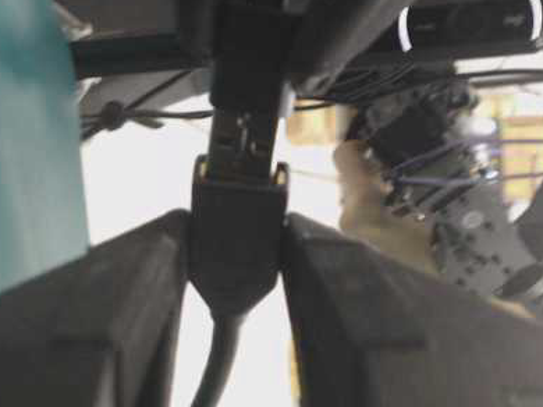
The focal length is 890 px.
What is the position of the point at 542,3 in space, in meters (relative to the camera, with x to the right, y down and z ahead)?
(0.126, -0.093, 0.420)

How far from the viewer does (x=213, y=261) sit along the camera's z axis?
0.157 meters

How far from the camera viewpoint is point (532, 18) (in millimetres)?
419

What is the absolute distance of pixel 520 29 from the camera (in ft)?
1.383

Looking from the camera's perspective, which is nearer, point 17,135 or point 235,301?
point 235,301

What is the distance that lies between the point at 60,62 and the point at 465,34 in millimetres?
207

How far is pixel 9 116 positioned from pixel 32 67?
0.039 metres

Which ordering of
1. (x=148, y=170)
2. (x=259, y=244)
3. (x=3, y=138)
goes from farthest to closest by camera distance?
1. (x=148, y=170)
2. (x=3, y=138)
3. (x=259, y=244)

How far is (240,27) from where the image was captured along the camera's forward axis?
0.506 feet

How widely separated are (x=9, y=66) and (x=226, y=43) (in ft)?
0.993

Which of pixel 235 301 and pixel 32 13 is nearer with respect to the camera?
pixel 235 301

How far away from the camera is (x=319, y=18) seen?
13.7cm

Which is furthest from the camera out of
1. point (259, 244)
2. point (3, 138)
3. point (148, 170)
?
point (148, 170)

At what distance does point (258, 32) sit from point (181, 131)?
1.891 ft

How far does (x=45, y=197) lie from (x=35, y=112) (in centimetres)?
4.5

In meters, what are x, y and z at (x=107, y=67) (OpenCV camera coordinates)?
(-0.086, -0.072, 0.462)

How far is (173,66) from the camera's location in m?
0.455

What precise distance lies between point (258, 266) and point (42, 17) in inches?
13.58

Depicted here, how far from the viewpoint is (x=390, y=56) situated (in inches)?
17.24

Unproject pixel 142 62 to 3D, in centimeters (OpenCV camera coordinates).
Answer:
(-6.7, -7.4, 45.7)

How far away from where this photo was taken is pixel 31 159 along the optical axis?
444 millimetres

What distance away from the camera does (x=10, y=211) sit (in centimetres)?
42.2

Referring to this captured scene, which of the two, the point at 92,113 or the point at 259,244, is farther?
the point at 92,113
